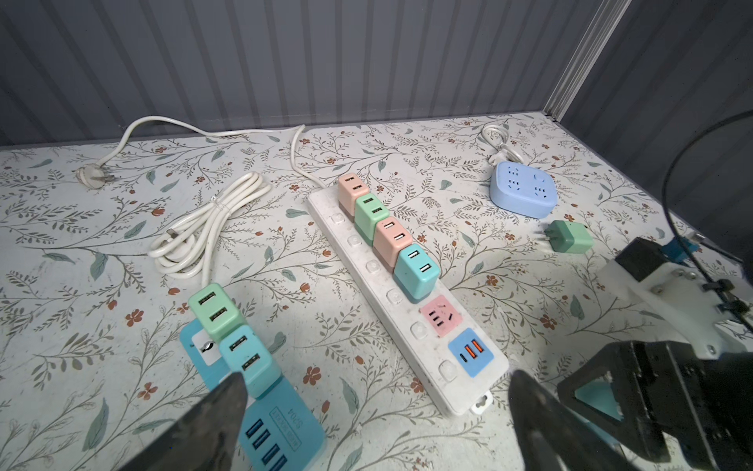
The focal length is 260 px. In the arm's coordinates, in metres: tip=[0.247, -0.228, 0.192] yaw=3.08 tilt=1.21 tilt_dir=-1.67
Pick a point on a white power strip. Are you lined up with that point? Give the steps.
White power strip: pixel (459, 393)
Going straight down, the gripper lands at: (355, 450)
Offset right in the image ≈ 0.090 m
Offset up in the image ≈ 0.035 m
Image right, in the arm's axes = (cos(yaw), sin(yaw)) = (cos(3.08), sin(3.08)) = (-0.998, 0.062)
Image up, in the arm's axes = (-sin(yaw), cos(yaw)) = (-0.062, -0.998)
Move = offset right × image right + offset up × image up = 0.090 × (-0.998, 0.062) + 0.035 × (-0.062, -0.998) = (-0.092, -0.029) m
New position = tip + move = (0.247, -0.228) + (-0.092, -0.029) = (0.155, -0.257) m
Distance to move = √((-0.092)² + (-0.029)²) = 0.096 m
Lined up (within 0.02 m)? 0.096 ≥ 0.02, so no
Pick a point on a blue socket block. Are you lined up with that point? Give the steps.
Blue socket block: pixel (469, 350)
Going straight down, the gripper lands at: (355, 450)
Offset right in the image ≈ 0.108 m
Offset up in the image ≈ 0.070 m
Image right, in the arm's axes = (cos(yaw), sin(yaw)) = (cos(3.08), sin(3.08)) = (-0.998, 0.062)
Image up, in the arm's axes = (-sin(yaw), cos(yaw)) = (-0.062, -0.998)
Move = offset right × image right + offset up × image up = 0.108 × (-0.998, 0.062) + 0.070 × (-0.062, -0.998) = (-0.112, -0.063) m
New position = tip + move = (0.247, -0.228) + (-0.112, -0.063) = (0.135, -0.291) m
Distance to move = √((-0.112)² + (-0.063)²) = 0.129 m
Lined up (within 0.02 m)? 0.129 ≥ 0.02, so no
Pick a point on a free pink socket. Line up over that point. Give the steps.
Free pink socket: pixel (443, 316)
Going straight down, the gripper lands at: (355, 450)
Offset right in the image ≈ 0.088 m
Offset up in the image ≈ 0.102 m
Image right, in the arm's axes = (cos(yaw), sin(yaw)) = (cos(3.08), sin(3.08)) = (-0.998, 0.062)
Image up, in the arm's axes = (-sin(yaw), cos(yaw)) = (-0.062, -0.998)
Move = offset right × image right + offset up × image up = 0.088 × (-0.998, 0.062) + 0.102 × (-0.062, -0.998) = (-0.094, -0.096) m
New position = tip + move = (0.247, -0.228) + (-0.094, -0.096) = (0.153, -0.324) m
Distance to move = √((-0.094)² + (-0.096)²) = 0.134 m
Lined up already (within 0.02 m)? 0.134 ≥ 0.02, so no
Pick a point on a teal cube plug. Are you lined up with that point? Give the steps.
Teal cube plug: pixel (568, 234)
Going straight down, the gripper lands at: (355, 450)
Offset right in the image ≈ 0.294 m
Offset up in the image ≈ 0.226 m
Image right, in the arm's axes = (cos(yaw), sin(yaw)) = (cos(3.08), sin(3.08)) = (-0.998, 0.062)
Image up, in the arm's axes = (-sin(yaw), cos(yaw)) = (-0.062, -0.998)
Move = offset right × image right + offset up × image up = 0.294 × (-0.998, 0.062) + 0.226 × (-0.062, -0.998) = (-0.307, -0.207) m
New position = tip + move = (0.247, -0.228) + (-0.307, -0.207) = (-0.060, -0.435) m
Distance to move = √((-0.307)² + (-0.207)²) = 0.370 m
Lined up (within 0.02 m)? 0.370 ≥ 0.02, so no
